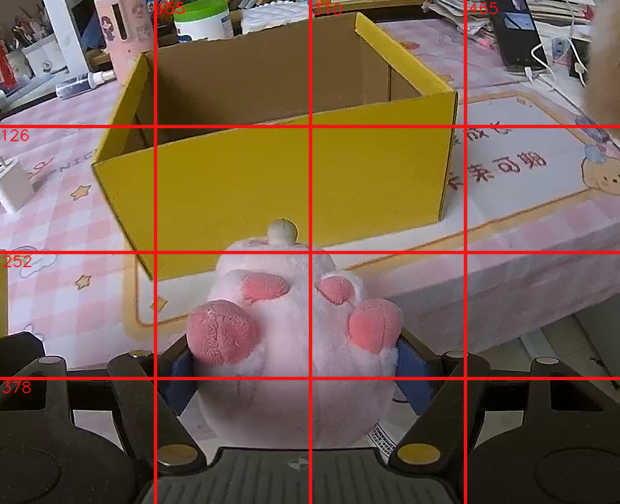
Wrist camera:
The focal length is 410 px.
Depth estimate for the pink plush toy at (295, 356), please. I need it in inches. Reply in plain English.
From the lens, the pink plush toy at (295, 356) is about 4.4 in away.

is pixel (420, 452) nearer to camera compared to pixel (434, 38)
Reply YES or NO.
YES

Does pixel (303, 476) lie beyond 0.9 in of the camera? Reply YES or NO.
YES

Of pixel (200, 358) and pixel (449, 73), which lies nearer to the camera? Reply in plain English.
For pixel (200, 358) versus pixel (449, 73), closer to the camera is pixel (200, 358).

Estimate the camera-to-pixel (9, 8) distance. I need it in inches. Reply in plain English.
In camera coordinates, pixel (9, 8) has a depth of 26.3 in.

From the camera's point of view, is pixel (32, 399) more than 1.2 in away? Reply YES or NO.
YES

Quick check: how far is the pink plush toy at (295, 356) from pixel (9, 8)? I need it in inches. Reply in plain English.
The Euclidean distance from the pink plush toy at (295, 356) to pixel (9, 8) measures 43.3 in.

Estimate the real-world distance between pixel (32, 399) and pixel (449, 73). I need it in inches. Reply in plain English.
The Euclidean distance from pixel (32, 399) to pixel (449, 73) measures 23.2 in.

